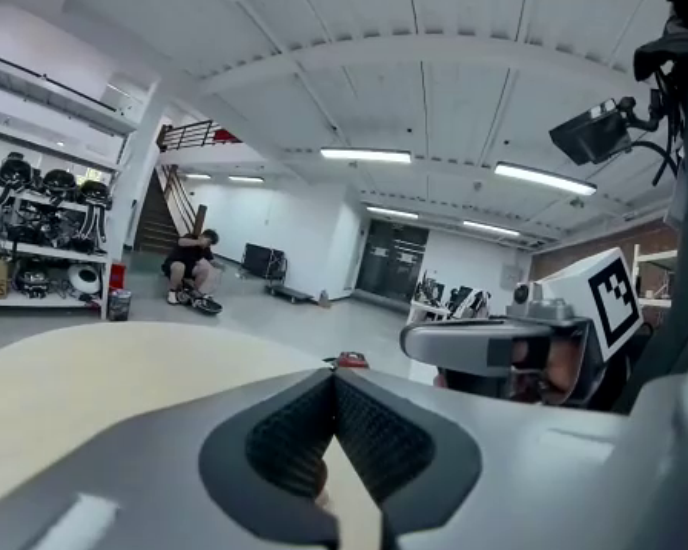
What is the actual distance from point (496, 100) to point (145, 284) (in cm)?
457.9

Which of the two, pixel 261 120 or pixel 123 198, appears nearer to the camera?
pixel 123 198

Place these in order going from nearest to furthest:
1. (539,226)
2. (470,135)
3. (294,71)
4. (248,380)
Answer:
(248,380) < (294,71) < (470,135) < (539,226)

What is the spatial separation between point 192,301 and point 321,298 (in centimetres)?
281.3

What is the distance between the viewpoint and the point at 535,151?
210.8 cm

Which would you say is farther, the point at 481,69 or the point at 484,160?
the point at 484,160

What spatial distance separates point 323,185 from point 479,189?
3282 millimetres

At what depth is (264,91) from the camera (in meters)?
2.274

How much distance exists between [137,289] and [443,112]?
4281 mm

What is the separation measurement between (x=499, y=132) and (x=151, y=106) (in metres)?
3.980

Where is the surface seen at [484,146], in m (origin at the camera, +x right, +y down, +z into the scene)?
(1.796, -1.583, 2.417)

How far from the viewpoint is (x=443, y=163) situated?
10.323ft

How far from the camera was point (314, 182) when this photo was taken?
16.620 ft

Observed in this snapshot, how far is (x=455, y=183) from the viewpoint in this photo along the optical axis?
3.697 metres

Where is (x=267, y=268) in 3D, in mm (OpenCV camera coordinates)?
(-1675, -142, 4926)

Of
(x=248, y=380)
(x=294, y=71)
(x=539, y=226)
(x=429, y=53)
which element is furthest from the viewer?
(x=539, y=226)

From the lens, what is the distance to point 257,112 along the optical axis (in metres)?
2.808

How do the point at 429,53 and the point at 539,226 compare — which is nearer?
the point at 429,53

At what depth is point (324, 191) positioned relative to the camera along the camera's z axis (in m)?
5.037

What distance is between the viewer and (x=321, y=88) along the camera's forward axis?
2123mm

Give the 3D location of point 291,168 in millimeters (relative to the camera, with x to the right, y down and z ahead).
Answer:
(-1109, -2246, 4471)

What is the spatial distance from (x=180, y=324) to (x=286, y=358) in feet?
1.364

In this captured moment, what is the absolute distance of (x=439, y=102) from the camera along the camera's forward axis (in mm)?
1920
